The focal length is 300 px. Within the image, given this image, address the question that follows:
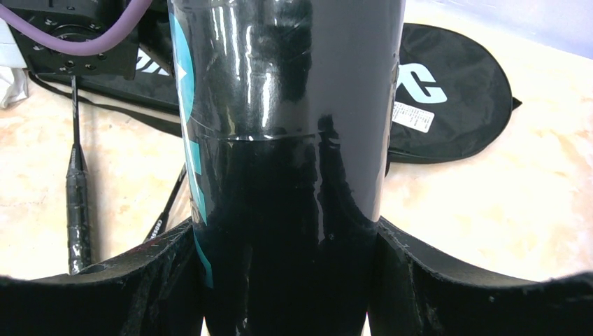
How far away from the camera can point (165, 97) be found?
432 mm

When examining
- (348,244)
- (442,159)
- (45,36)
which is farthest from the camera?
(442,159)

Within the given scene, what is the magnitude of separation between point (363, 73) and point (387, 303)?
0.077 metres

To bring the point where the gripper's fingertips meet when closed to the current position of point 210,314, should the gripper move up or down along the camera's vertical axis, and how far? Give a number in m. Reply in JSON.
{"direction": "down", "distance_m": 0.028}

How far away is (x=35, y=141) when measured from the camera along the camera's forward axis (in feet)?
1.372

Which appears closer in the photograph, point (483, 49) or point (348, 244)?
point (348, 244)

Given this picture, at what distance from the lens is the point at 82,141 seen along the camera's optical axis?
416mm

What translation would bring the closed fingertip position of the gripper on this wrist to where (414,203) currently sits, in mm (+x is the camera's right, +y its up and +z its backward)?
(145, -19, -213)

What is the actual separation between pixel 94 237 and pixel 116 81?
9.01 inches

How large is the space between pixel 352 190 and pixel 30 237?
1.470 feet

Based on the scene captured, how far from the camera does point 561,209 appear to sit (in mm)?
353

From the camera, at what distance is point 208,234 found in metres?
0.087

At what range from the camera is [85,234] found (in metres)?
0.342

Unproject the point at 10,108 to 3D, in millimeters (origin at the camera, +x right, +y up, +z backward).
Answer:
(-425, 92, -443)

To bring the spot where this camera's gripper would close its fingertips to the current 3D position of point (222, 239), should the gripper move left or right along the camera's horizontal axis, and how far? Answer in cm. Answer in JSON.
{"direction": "left", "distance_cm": 1.7}

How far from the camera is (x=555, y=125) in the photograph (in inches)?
15.63

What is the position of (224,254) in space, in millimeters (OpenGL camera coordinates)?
(-21, -24, -86)

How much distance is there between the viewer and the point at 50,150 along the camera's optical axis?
41.2 cm

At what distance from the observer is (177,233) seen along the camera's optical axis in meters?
0.103

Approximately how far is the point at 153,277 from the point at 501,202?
0.398m

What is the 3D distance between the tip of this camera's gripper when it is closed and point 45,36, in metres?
0.202

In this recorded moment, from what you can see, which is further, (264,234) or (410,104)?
(410,104)

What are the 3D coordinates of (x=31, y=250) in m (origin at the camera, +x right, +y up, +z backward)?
(-0.318, -0.096, -0.358)

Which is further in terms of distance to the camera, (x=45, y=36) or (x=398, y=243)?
(x=45, y=36)

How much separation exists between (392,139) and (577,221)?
0.756 ft

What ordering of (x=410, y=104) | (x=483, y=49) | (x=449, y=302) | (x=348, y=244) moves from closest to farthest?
(x=449, y=302) < (x=348, y=244) < (x=410, y=104) < (x=483, y=49)

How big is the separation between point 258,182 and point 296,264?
27mm
